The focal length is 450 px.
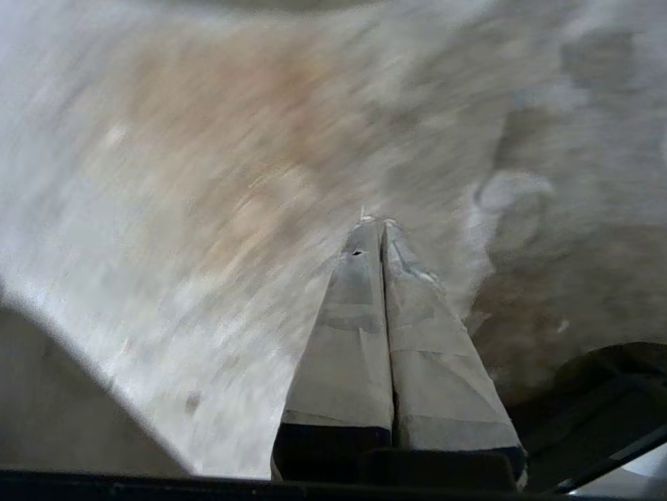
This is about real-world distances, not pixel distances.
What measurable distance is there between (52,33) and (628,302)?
0.740 meters

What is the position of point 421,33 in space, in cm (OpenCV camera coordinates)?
(9.6, -23.8, 49.6)

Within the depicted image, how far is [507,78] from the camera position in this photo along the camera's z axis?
49.8 centimetres

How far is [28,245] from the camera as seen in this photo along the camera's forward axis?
1.827ft

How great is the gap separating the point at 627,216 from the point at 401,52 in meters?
0.318

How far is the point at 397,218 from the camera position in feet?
1.724

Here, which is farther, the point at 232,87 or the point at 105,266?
the point at 105,266

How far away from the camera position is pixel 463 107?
50.5 centimetres

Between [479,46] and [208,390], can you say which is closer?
[479,46]

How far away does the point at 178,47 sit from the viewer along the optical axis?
51.2 cm

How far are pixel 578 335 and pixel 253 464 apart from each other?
0.441 meters

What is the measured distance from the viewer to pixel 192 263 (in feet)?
1.799

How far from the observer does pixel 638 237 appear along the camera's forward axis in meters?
0.516

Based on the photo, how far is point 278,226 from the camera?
536mm

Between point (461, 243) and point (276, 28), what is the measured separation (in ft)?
1.057

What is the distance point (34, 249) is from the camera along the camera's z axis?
0.557 metres

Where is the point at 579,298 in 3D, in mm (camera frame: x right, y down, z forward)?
(291, 58, 531)

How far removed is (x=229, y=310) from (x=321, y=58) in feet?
1.031

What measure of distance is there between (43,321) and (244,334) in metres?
0.260

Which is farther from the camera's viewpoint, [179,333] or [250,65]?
[179,333]

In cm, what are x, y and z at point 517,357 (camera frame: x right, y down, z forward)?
(22.5, 13.1, 54.6)
